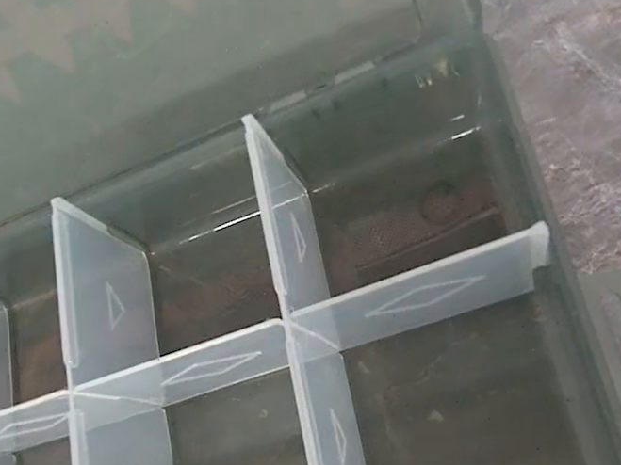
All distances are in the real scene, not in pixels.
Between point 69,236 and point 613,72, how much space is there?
19.4cm

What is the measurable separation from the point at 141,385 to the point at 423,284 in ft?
0.312

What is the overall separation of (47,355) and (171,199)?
0.300 feet

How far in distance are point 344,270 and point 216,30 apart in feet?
0.414

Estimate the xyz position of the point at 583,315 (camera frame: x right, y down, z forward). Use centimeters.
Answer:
(6.8, 2.0, 15.8)

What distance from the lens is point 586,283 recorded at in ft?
0.676

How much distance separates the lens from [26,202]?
30.1 cm

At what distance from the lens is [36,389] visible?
265mm

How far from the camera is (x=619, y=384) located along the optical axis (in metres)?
0.193

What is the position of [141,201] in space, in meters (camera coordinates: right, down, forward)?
(-0.062, -0.009, 0.235)

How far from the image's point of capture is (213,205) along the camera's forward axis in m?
0.249

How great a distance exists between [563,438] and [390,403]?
0.183ft

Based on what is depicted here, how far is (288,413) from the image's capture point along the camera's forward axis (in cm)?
22.4

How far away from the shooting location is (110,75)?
1.011 feet

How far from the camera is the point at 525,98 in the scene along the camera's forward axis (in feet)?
0.769

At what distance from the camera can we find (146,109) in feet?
0.964

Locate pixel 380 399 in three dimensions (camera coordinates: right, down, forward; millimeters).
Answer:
(24, 55, 214)
